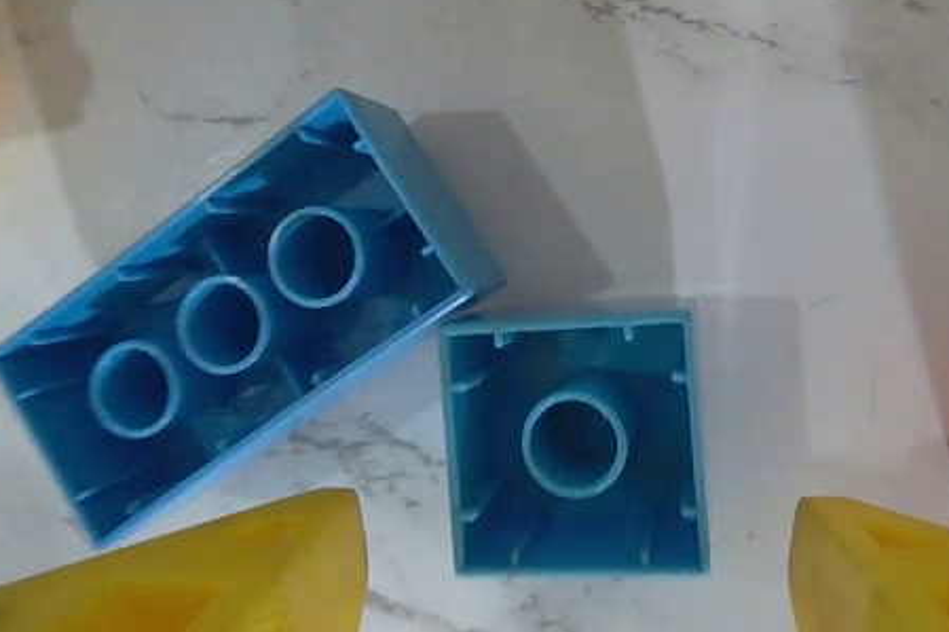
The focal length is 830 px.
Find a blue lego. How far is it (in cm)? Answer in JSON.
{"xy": [318, 261], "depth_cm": 11.3}
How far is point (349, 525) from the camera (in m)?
0.088
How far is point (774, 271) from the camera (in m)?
0.119
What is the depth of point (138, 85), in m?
0.136
